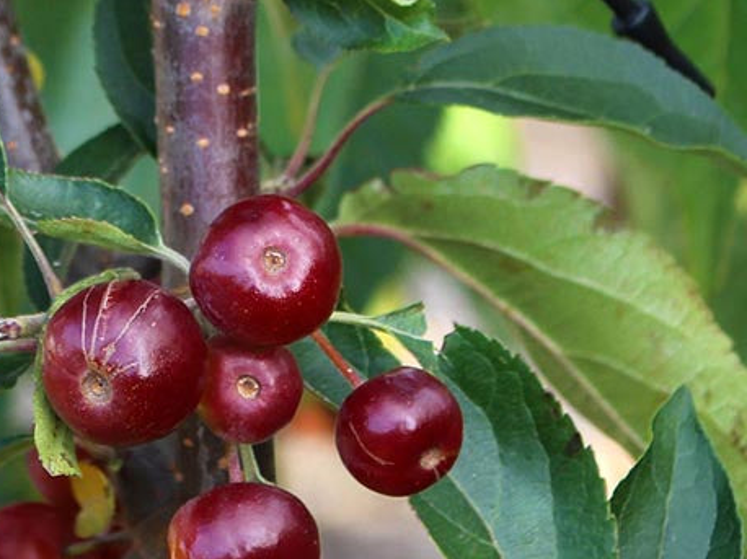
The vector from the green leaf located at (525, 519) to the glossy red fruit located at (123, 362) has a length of 9.3 cm.
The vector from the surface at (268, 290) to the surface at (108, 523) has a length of 10.4 cm.
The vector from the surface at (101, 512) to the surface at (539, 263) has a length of 9.4 cm.
